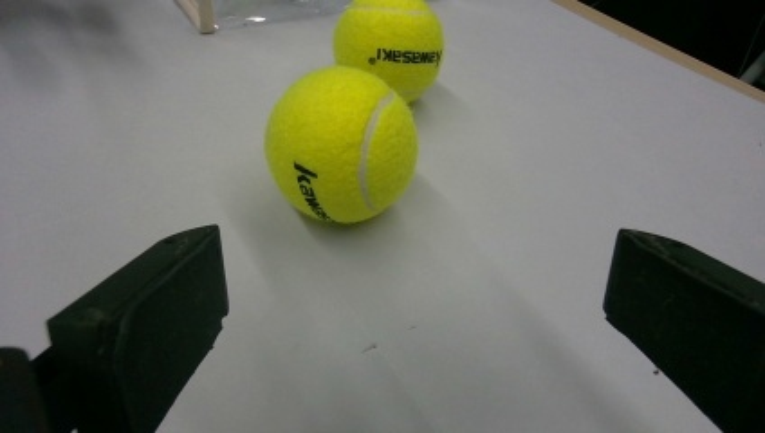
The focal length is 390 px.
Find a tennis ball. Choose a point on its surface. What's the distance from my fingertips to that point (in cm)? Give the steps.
Where the fingertips would meet: pixel (412, 246), depth ≈ 11.2 cm
Tennis ball: pixel (341, 132), depth ≈ 14.3 cm
Forward = object depth − fingertip depth = 14.3 − 11.2 = 3.1 cm
Right of the fingertips ≈ -2.3 cm
Down from the fingertips ≈ -3.9 cm
Total distance = √(forward² + right² + down²) = √(3.1² + (-2.3)² + (-3.9)²) = 5.5 cm
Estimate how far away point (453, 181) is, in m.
0.215
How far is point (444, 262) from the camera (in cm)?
17.9
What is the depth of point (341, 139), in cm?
14.3
